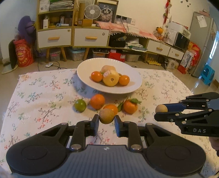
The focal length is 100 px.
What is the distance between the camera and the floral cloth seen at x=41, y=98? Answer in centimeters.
About 23.5 centimeters.

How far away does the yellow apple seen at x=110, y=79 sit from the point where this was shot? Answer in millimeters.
About 306 millimeters.

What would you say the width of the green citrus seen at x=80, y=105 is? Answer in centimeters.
About 3.0 centimeters.

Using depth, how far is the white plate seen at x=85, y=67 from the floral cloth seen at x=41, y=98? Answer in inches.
About 7.0 inches.

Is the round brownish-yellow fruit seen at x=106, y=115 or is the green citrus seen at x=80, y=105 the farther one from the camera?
The green citrus.

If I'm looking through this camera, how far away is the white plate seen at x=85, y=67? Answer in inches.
About 13.1 inches.

